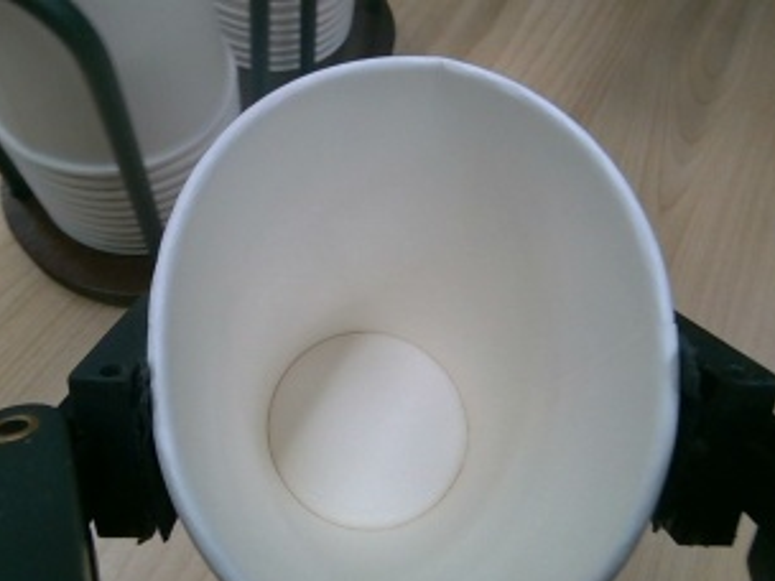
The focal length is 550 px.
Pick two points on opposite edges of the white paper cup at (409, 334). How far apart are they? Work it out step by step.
Physical size ≈ 6.7 cm
Endpoints: (151, 339), (673, 330)
Size in pixels = √((673 − 151)² + (339 − 330)²) = 522 px
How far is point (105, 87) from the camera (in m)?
0.109
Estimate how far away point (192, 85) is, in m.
0.148
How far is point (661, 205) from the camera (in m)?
0.245
